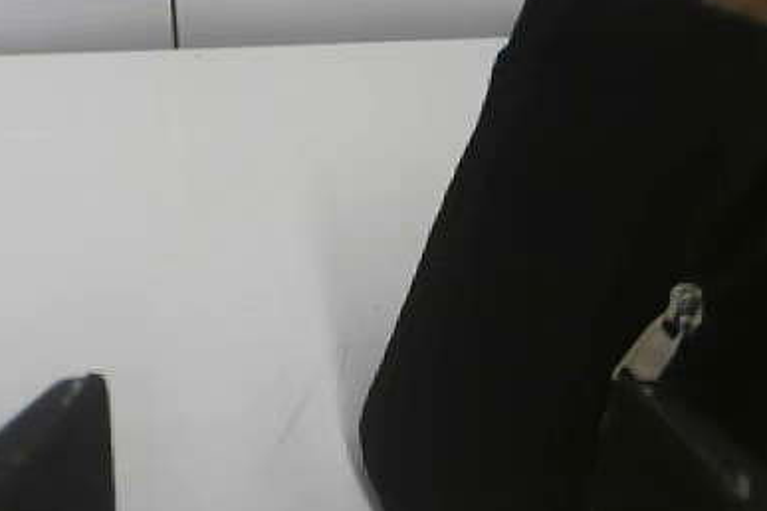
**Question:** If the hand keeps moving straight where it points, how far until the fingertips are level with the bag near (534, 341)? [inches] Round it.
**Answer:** 3 inches along the approach axis.

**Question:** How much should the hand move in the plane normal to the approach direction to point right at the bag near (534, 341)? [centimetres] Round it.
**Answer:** The sideways and vertical offset from the gripper's axis to the bag near (534, 341) is 4 centimetres to the right and 4 centimetres down.

